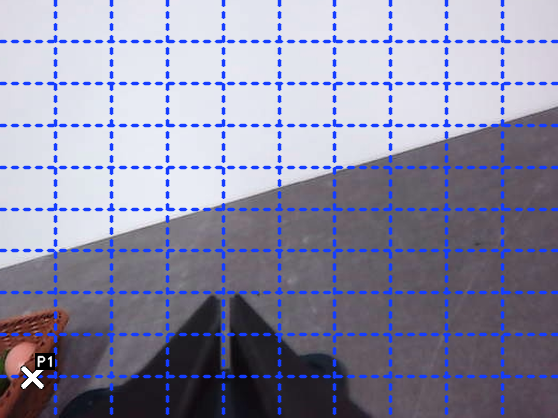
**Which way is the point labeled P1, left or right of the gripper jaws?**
left

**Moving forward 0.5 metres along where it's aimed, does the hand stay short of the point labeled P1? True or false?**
False

